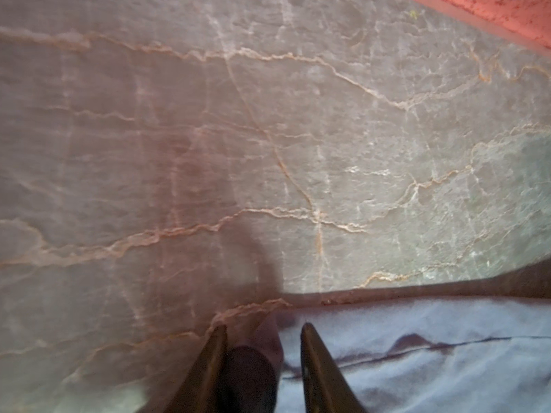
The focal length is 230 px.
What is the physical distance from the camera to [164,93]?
0.297ft

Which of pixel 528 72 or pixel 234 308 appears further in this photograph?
pixel 528 72

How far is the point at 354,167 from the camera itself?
125mm

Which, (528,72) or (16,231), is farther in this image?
(528,72)

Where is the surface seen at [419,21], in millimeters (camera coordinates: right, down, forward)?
(87, -106, 144)

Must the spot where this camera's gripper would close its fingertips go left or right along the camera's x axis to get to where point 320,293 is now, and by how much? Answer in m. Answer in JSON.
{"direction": "right", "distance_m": 0.027}

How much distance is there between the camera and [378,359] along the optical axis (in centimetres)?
12.5

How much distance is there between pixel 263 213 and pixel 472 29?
19.0 cm

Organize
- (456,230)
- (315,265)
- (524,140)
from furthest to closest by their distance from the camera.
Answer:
(524,140), (456,230), (315,265)

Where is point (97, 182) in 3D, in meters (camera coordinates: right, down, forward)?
(-0.066, -0.008, 0.082)

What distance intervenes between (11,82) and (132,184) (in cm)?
4.8

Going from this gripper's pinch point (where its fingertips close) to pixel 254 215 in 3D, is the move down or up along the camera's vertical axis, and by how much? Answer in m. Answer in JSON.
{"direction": "up", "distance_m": 0.046}

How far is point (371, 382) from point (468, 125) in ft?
0.531

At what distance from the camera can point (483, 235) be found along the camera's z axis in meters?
0.166

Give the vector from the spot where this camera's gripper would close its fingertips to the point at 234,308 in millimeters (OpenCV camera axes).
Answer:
(-14, -8, 5)

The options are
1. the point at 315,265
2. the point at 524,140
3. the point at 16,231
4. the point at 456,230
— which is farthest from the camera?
the point at 524,140

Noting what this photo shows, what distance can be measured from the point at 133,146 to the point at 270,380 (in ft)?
0.331

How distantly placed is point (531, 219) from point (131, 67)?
0.278 meters

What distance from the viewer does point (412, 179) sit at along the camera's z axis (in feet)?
0.463

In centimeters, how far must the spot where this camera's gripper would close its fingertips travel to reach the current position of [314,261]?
3.9

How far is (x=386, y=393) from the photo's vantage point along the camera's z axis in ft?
0.410

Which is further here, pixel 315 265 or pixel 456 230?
pixel 456 230

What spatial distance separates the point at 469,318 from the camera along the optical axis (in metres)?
0.147

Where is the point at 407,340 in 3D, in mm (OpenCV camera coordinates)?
(72, 69, 131)

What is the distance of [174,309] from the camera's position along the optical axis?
0.092 meters

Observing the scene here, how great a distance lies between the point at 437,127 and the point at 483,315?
11.4 cm

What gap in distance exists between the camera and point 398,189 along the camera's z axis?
137 millimetres
